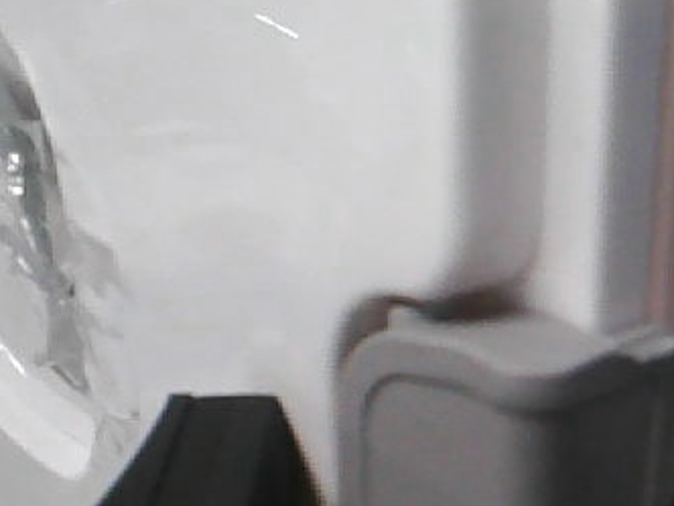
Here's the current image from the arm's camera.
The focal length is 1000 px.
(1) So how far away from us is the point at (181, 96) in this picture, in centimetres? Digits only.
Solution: 11.9
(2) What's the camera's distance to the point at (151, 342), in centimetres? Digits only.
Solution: 14.7
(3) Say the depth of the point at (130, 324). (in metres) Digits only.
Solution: 0.152
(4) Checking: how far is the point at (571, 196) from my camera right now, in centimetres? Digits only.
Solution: 9.0
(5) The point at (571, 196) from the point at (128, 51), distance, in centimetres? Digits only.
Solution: 6.0
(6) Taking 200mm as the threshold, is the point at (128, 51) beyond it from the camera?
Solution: No.
